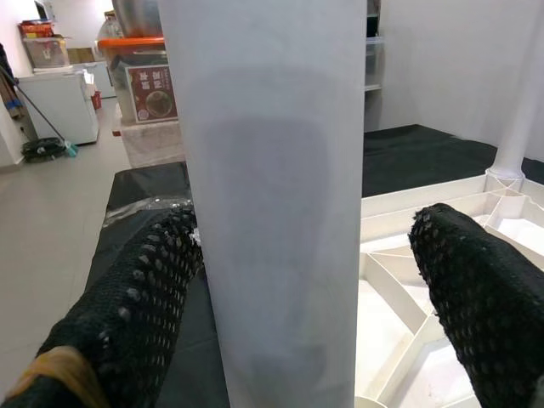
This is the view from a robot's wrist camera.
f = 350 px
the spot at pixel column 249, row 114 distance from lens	3 inches.
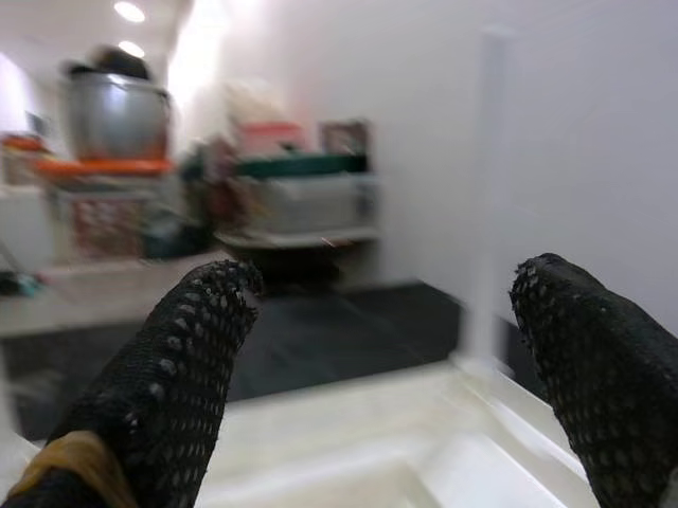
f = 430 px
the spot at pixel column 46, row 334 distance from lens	29 inches.
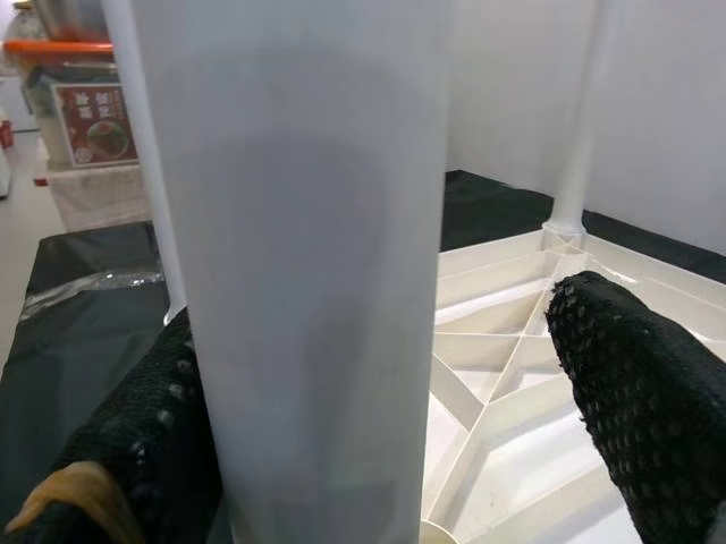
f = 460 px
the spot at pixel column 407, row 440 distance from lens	3 inches.
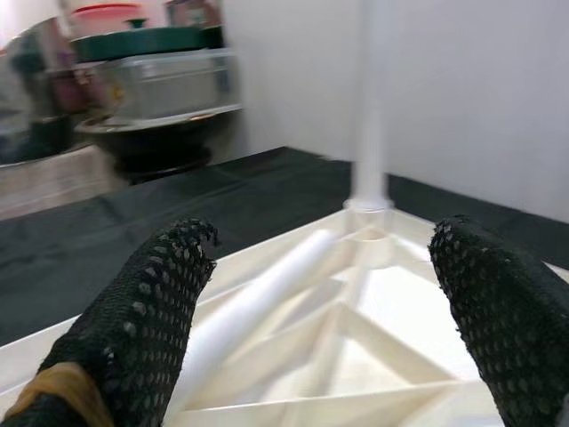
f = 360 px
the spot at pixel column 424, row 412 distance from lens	8 inches.
